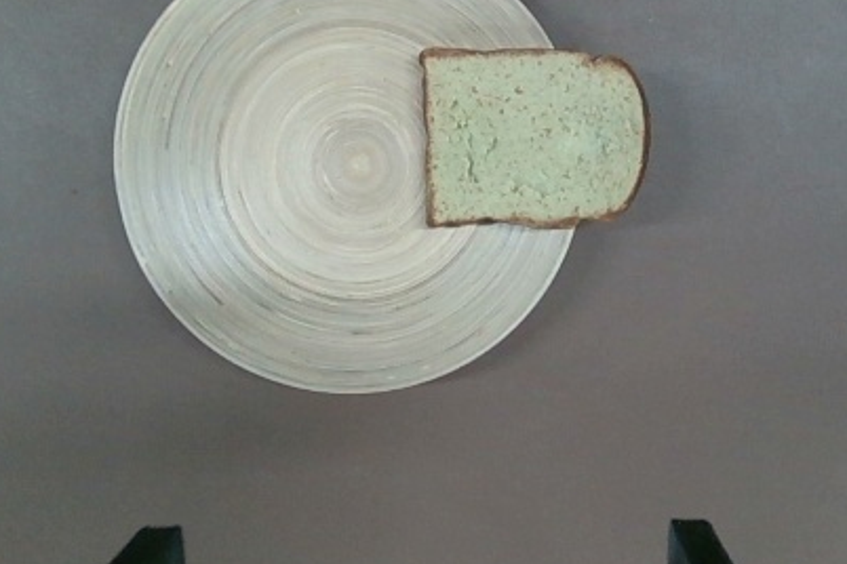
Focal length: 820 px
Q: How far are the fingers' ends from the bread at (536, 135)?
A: Around 36.5 centimeters
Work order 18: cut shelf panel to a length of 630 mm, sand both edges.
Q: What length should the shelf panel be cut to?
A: 630 mm
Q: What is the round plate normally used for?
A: Serving or holding food
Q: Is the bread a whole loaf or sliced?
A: A single slice
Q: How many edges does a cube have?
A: Twelve edges
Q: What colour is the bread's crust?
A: The crust is brown.
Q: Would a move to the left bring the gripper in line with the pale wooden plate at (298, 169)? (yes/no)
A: Yes
